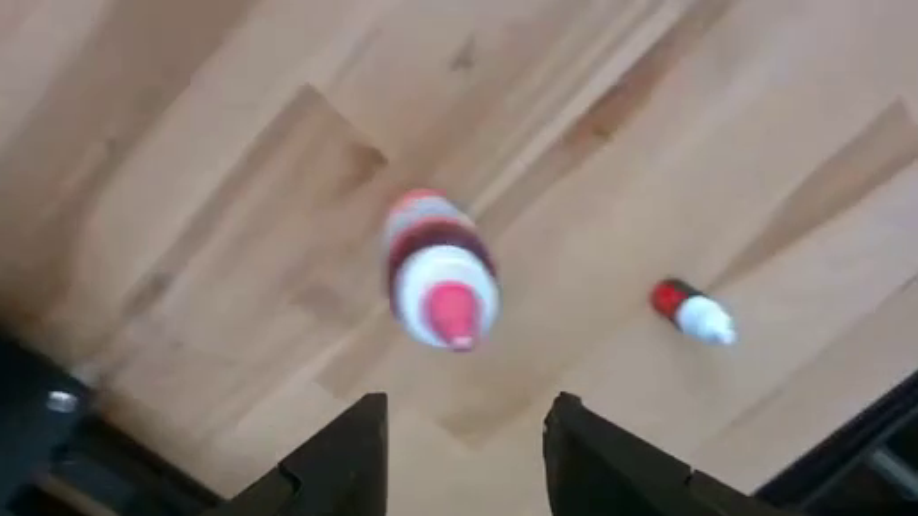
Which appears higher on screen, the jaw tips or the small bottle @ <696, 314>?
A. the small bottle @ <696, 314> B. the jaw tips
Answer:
A
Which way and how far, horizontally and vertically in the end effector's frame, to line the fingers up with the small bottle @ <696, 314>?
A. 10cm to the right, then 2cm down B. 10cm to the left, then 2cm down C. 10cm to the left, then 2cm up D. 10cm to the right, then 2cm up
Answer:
A
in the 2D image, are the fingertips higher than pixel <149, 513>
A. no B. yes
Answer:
B
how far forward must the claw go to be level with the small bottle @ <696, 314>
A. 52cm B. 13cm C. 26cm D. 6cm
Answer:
B
